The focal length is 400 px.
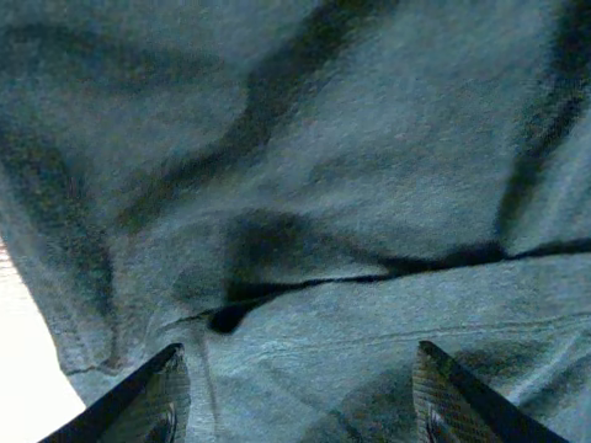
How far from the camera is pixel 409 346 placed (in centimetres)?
13.2

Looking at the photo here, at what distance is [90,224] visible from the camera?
0.11 meters

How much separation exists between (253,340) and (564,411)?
0.12 m

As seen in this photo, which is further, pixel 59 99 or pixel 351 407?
pixel 351 407

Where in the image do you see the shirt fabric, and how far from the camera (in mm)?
(377, 185), 113 mm

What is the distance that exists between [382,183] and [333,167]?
1.5 cm

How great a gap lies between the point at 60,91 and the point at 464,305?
0.13m

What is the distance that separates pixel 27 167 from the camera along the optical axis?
10.4cm

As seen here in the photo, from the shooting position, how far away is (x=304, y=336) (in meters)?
0.13

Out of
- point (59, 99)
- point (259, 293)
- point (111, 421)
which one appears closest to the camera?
point (111, 421)

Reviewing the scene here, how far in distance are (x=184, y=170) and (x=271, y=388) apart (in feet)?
0.25

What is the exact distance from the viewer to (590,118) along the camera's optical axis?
11.3cm

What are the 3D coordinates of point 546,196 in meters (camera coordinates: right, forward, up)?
(0.076, 0.119, 0.008)

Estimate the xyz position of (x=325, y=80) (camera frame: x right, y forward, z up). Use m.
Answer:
(0.008, 0.104, 0.037)

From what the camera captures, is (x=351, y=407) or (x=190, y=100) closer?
(x=190, y=100)

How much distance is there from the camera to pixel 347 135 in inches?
4.23

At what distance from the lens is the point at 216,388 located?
0.424 ft

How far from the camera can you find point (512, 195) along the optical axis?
118mm
